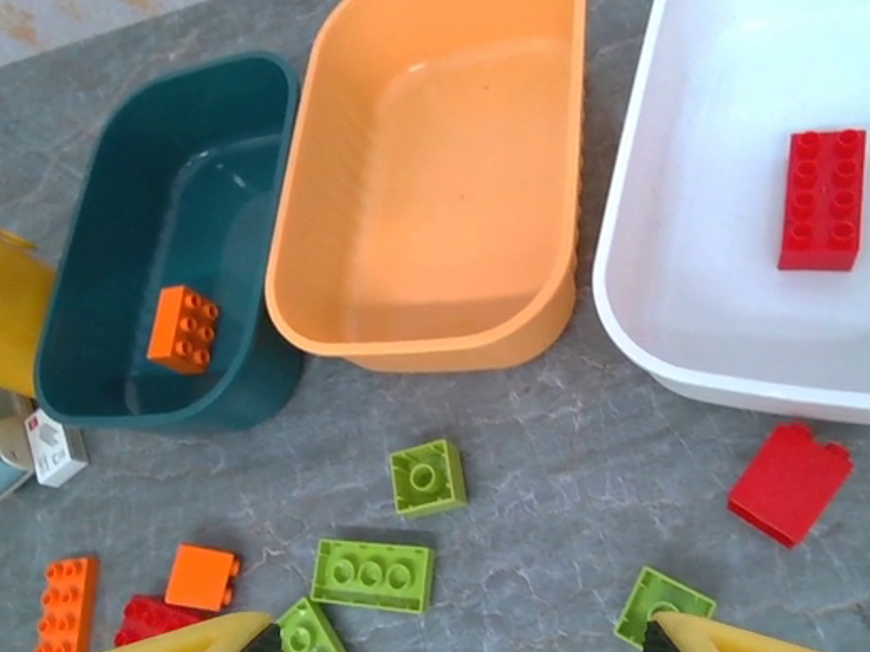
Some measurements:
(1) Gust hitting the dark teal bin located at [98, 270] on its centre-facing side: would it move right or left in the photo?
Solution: Left
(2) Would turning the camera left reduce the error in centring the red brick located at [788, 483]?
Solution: No
